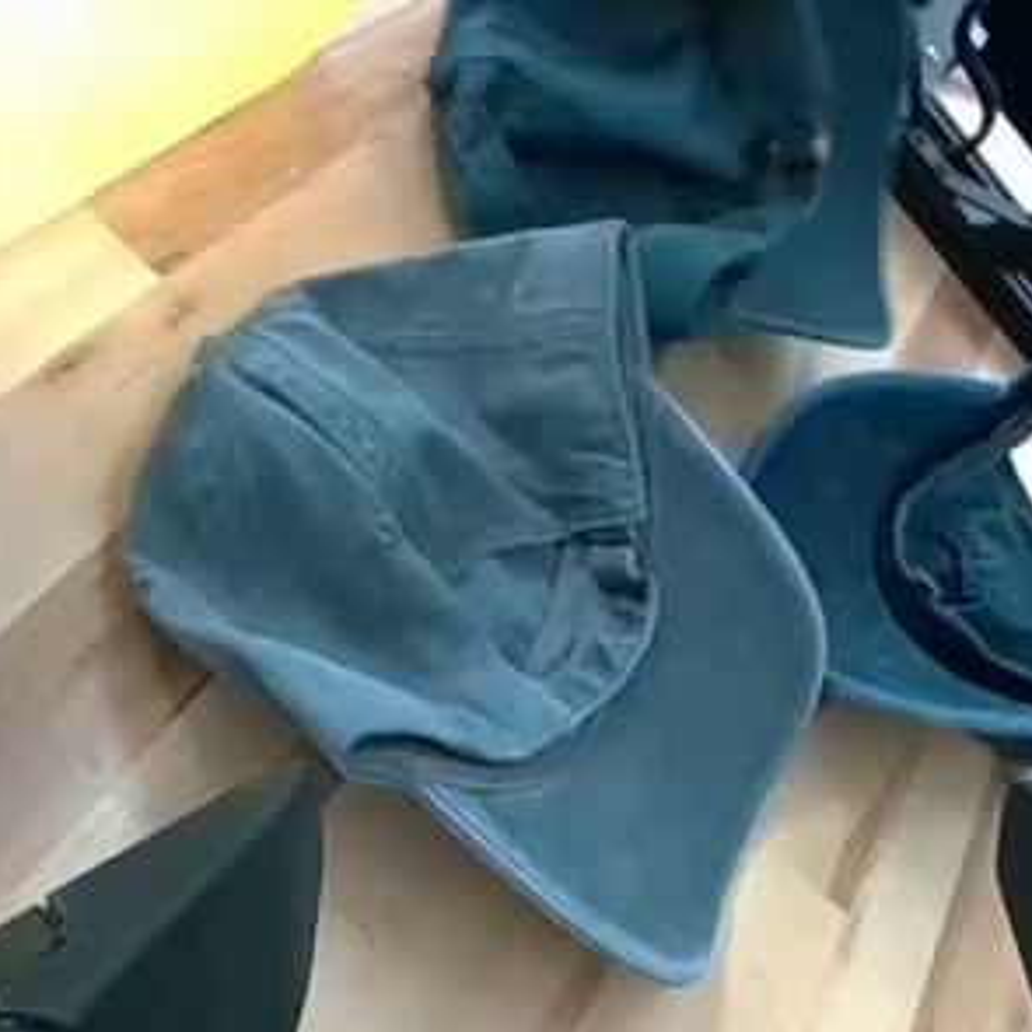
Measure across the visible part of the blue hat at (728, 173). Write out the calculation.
Physical span ≈ 16.8 cm
Edge pixels: (442, 173), (890, 173)
Span in pixels = 890 - 442 = 448 px
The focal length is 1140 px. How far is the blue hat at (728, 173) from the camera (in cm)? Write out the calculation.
Depth = focal length · physical span / span in pixels = 1140 · 16.8 / 448 = 42.8 cm
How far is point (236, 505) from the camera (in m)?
0.298
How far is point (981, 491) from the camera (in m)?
0.521
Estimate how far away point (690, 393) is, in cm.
45.7
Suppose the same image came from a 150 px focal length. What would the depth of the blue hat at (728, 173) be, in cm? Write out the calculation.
Depth = focal length · physical span / span in pixels = 150 · 16.8 / 448 = 5.6 cm
